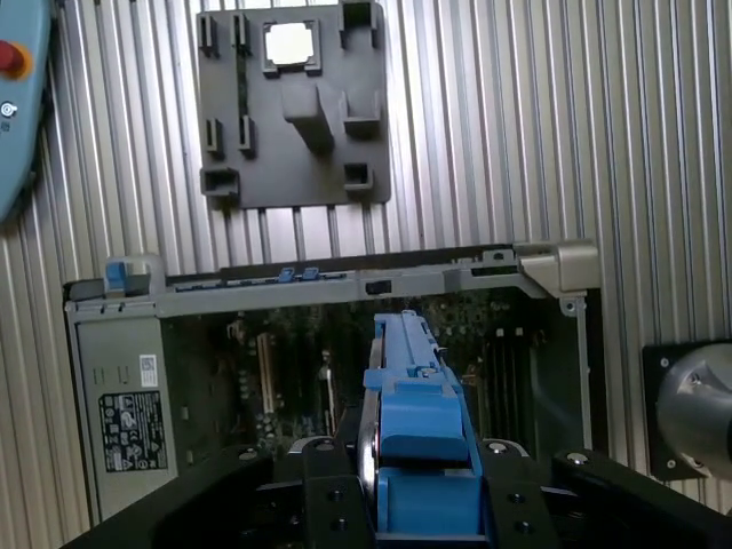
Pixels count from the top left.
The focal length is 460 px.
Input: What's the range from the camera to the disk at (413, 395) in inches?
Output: 5
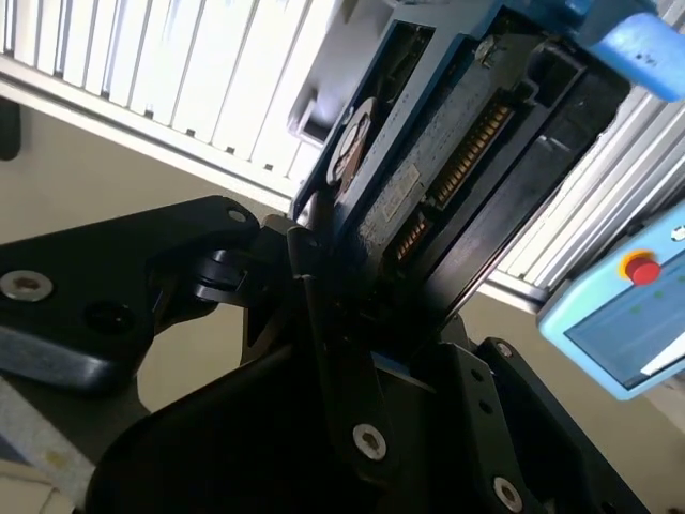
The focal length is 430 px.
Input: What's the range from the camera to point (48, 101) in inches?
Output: 16
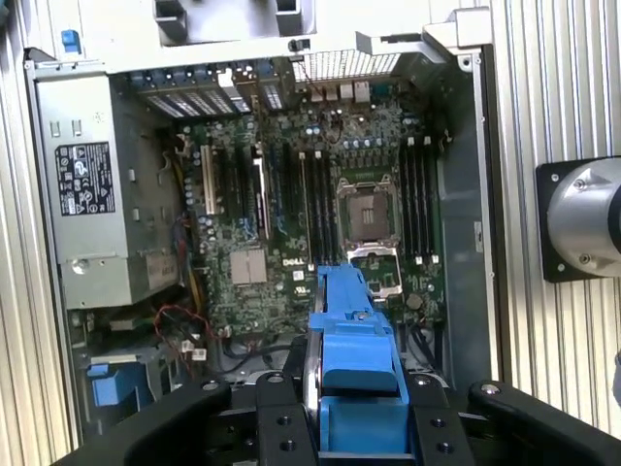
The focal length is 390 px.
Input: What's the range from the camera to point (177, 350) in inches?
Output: 17
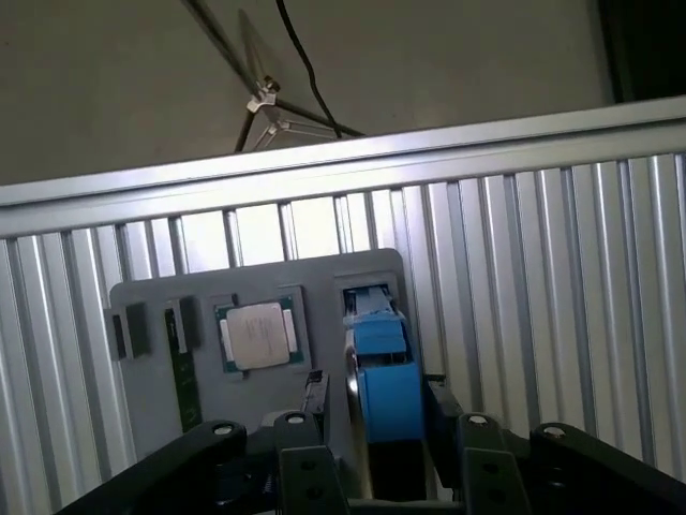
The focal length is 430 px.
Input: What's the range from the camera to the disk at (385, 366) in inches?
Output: 6
